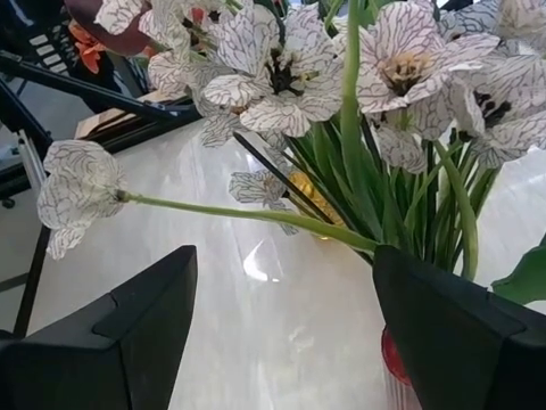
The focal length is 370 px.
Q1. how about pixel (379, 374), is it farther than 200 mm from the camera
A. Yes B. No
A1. A.

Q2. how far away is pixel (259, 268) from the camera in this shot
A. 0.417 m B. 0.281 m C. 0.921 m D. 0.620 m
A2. A.

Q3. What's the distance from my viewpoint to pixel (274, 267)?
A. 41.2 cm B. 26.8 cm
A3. A.

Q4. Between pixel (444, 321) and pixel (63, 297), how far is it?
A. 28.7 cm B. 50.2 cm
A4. B.

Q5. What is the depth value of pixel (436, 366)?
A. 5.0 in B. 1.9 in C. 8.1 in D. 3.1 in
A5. D.

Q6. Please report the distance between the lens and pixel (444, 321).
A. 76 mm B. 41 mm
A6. A.

